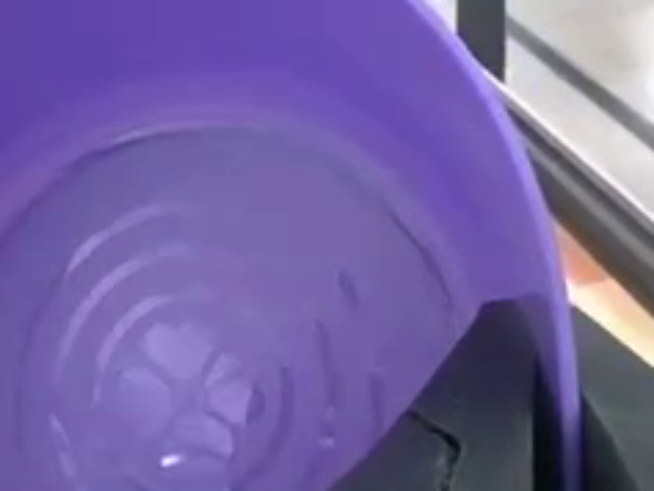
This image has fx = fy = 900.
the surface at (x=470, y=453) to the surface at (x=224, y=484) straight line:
0.075 m
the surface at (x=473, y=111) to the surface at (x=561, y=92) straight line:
2.318 m
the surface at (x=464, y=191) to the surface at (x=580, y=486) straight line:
0.044 m
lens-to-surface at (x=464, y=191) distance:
0.110 m
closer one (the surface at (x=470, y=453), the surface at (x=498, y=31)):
The surface at (x=470, y=453)
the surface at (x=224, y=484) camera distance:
0.136 m
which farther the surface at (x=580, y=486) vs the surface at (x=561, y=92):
The surface at (x=561, y=92)
